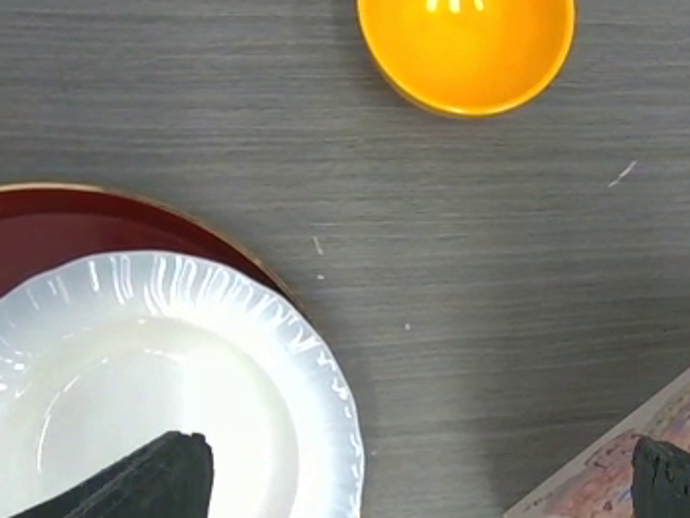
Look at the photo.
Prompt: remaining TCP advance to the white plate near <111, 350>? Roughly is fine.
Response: about 7 in

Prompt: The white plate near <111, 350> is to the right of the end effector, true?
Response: no

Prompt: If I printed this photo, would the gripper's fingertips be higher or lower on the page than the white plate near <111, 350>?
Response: lower

